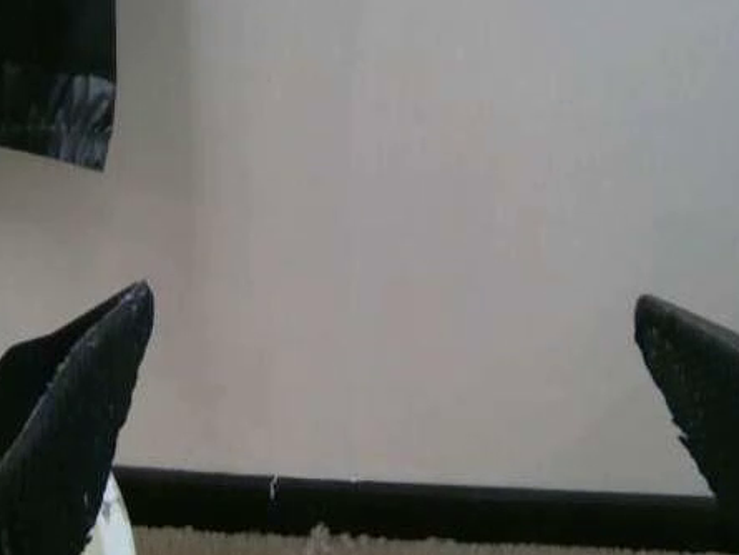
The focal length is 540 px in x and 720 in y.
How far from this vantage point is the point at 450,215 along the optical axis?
0.432m

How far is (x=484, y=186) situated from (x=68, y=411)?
379mm

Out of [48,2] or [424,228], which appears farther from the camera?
[424,228]

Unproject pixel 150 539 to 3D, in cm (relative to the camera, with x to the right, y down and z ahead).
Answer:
(-21.5, 19.2, 50.9)

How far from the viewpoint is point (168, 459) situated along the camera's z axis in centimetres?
50.2

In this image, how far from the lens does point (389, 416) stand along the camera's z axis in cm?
49.7

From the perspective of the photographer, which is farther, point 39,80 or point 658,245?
point 658,245

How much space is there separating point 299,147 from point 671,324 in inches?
12.70

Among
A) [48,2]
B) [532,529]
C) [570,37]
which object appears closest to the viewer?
[48,2]

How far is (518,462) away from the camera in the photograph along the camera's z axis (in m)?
0.524

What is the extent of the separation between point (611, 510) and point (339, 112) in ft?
1.291

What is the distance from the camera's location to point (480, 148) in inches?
16.36

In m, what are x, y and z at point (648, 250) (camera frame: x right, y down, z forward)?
(0.225, -0.017, 0.454)

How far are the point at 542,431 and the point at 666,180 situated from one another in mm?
194

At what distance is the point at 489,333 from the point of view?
472 mm

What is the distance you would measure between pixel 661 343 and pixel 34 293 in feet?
1.530

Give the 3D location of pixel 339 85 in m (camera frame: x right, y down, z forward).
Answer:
(-0.022, -0.104, 0.392)

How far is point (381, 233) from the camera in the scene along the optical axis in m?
0.433

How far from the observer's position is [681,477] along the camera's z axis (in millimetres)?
541

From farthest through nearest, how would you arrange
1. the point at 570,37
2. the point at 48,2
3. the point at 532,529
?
1. the point at 532,529
2. the point at 570,37
3. the point at 48,2

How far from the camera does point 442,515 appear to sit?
0.530 m

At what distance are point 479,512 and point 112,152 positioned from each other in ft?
1.346
